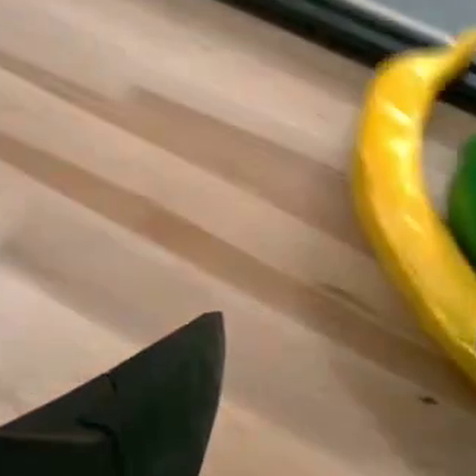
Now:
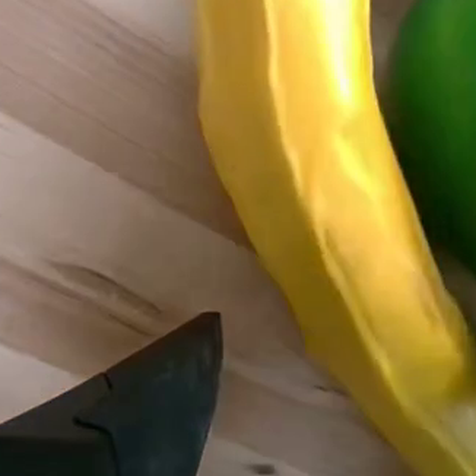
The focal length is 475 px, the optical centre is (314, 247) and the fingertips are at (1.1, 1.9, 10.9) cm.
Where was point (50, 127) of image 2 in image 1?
[300, 213]
